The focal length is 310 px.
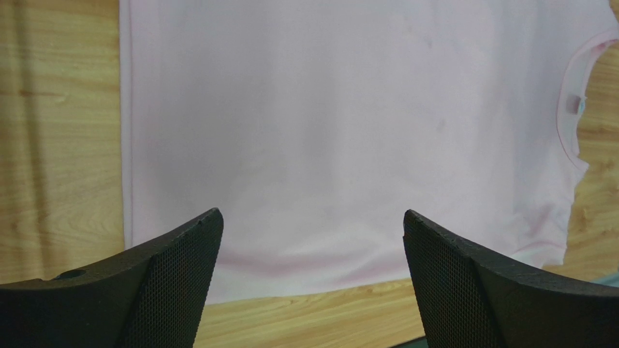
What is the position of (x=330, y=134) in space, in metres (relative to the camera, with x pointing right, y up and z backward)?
(0.015, 0.038, -0.278)

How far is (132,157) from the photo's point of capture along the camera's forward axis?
0.702ft

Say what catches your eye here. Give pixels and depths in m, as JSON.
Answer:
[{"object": "pink shirt", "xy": [327, 131], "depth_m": 0.276}]

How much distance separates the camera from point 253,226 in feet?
0.850

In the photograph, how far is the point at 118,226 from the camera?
21.6 cm

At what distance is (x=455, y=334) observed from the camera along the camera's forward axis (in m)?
0.093

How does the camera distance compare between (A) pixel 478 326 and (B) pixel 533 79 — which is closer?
(A) pixel 478 326

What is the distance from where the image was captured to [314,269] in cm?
29.1

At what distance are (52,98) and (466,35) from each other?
36.9 cm

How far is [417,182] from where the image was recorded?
332mm

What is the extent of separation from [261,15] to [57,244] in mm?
213

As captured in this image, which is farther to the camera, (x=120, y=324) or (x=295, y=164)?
(x=295, y=164)

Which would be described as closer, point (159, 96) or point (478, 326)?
point (478, 326)

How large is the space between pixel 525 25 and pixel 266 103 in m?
0.341

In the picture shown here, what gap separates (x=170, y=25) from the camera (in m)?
0.213

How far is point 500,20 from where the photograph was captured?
352mm

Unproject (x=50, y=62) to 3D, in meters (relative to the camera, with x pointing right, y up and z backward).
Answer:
(-0.159, 0.070, -0.188)

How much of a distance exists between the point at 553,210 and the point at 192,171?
1.643 ft
